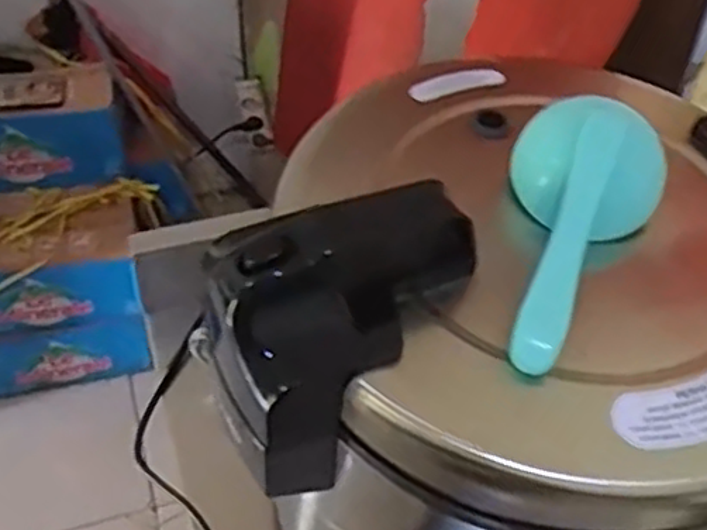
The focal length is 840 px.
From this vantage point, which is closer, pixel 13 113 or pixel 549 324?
pixel 549 324

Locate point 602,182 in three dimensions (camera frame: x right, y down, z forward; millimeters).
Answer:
(139, -46, 463)

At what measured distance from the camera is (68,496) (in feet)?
5.802

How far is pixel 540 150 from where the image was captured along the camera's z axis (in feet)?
1.702

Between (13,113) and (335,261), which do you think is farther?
(13,113)

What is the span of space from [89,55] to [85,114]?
16.5cm

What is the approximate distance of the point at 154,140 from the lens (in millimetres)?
1813

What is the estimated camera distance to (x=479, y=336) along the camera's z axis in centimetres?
50.4

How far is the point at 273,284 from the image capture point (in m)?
0.430

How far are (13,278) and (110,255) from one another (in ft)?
0.607

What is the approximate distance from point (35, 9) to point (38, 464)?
0.953 meters

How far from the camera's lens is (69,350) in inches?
73.12

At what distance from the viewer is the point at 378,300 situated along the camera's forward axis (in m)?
0.459

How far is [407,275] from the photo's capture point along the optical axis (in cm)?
46.6

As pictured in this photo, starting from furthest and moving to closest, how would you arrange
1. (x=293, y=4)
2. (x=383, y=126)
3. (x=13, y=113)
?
(x=293, y=4) > (x=13, y=113) > (x=383, y=126)

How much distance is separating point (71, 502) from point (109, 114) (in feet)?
2.624

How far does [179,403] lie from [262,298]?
478 millimetres

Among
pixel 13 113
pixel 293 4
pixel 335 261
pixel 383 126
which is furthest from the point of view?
pixel 293 4

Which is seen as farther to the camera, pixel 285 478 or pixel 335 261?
pixel 285 478

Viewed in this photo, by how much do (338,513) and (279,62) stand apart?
1401 millimetres

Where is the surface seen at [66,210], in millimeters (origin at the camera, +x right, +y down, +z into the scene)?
(-590, -112, 1770)

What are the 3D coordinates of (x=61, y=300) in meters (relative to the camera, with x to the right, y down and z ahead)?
(-0.596, 0.073, 1.757)

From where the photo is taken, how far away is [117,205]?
1.814 meters
